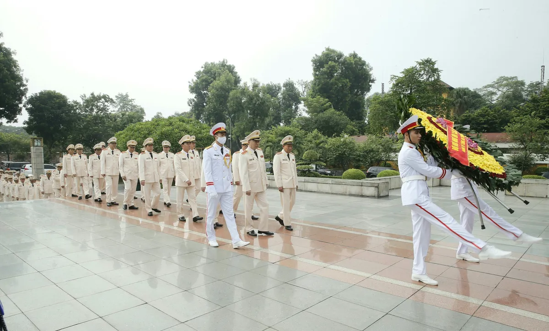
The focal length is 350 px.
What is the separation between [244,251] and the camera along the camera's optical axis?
5.37 metres

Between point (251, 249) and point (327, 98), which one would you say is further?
point (327, 98)

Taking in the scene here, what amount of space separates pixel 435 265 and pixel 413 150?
66.2 inches

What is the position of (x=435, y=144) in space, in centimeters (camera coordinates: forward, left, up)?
(432, -198, 25)

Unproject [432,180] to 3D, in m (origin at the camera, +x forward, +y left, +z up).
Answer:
(15.36, -6.89, -0.66)

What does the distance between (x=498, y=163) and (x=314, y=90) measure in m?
43.9

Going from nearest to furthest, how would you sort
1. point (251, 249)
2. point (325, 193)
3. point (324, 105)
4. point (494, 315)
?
point (494, 315) → point (251, 249) → point (325, 193) → point (324, 105)

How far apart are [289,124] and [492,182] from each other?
48.1m

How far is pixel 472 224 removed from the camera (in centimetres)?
479

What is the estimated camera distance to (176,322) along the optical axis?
10.2ft

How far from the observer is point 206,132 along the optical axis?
82.6 feet

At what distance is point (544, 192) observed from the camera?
11.7 meters

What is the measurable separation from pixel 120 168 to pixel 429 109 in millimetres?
30785

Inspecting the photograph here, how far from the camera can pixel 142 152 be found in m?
9.14

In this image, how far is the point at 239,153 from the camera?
8078mm

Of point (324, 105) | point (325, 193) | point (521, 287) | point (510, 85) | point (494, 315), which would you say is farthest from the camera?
point (510, 85)

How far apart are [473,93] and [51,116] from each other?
53417mm

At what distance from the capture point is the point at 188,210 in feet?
31.2

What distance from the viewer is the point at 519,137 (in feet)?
67.7

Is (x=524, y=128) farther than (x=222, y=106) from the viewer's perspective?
No

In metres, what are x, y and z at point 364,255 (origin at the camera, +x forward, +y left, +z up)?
(5.10, -1.31, -1.31)

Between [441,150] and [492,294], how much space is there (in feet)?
5.49

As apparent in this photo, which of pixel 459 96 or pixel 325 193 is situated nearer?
pixel 325 193
